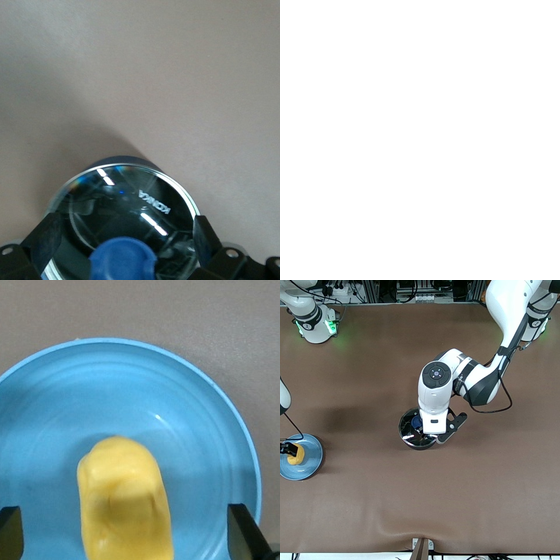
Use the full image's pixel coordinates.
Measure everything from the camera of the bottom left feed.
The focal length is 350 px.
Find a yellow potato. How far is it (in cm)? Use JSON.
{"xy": [125, 524], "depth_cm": 18.5}
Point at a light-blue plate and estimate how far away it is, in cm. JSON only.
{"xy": [20, 430], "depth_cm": 23.0}
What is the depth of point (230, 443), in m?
0.221
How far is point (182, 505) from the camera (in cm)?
23.1
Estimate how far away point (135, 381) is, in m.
0.228
